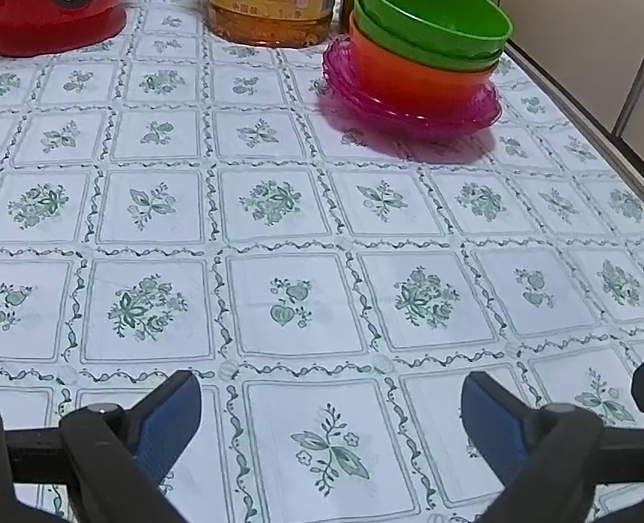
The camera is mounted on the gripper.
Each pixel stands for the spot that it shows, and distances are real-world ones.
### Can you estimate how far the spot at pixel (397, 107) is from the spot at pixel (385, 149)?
That's roughly 4 cm.

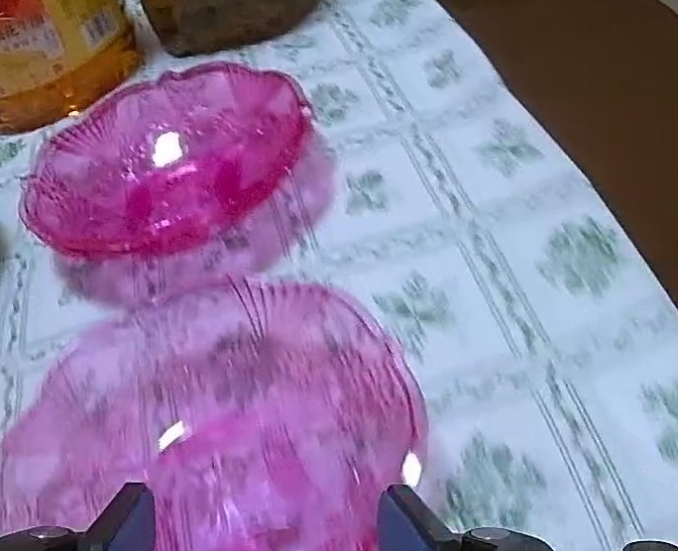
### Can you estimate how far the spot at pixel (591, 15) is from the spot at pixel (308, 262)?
That's roughly 136 cm.

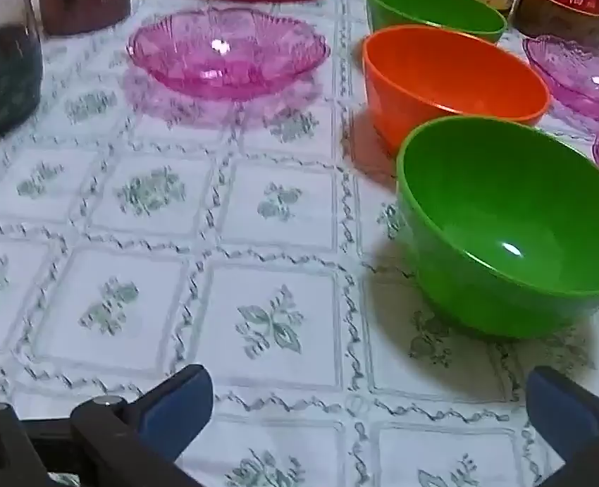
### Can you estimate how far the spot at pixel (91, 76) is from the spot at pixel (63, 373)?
That's roughly 32 cm.

